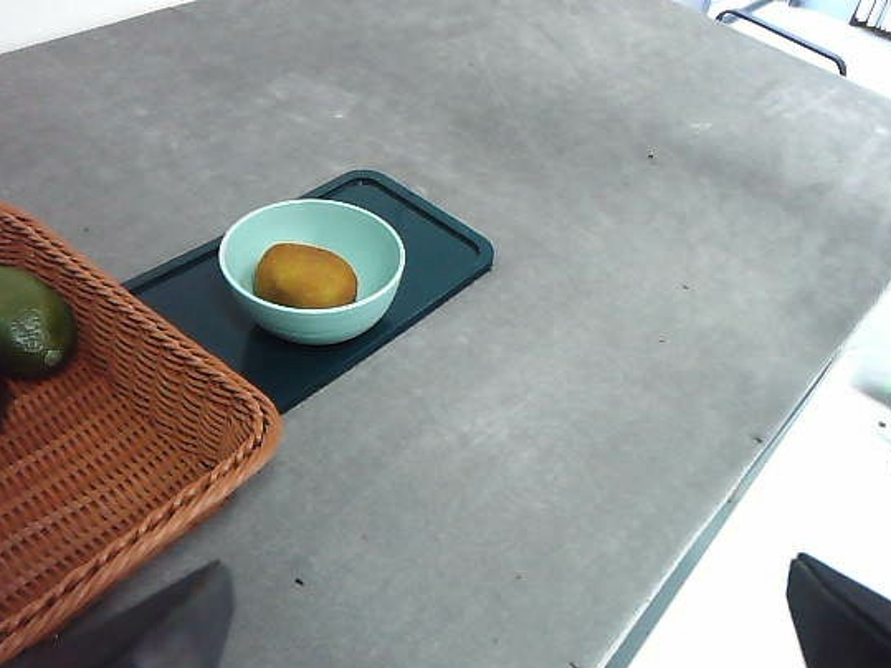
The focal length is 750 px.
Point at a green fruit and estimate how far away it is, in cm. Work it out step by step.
Position in the image: (15, 319)
Opposite edges: (24, 270), (24, 376)
Apparent span = 376 - 270 = 106 px
Actual span ≈ 6.5 cm
Depth = focal length * actual span / apparent span = 750 * 6.5 / 106 = 46.0 cm
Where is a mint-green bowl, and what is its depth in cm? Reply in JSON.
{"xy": [311, 270], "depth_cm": 51.0}
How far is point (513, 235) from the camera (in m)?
0.65
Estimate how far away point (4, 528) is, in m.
0.40
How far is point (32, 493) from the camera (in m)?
0.41
